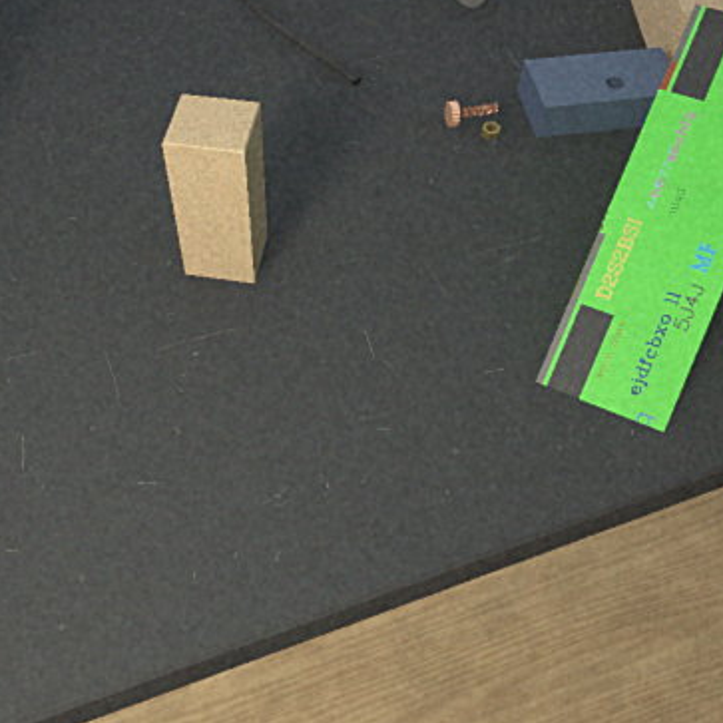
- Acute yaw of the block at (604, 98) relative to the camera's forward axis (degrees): 75
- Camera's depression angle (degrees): 56
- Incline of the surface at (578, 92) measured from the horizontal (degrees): 1
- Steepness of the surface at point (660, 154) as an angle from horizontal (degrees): 29
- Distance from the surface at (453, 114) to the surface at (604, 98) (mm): 84
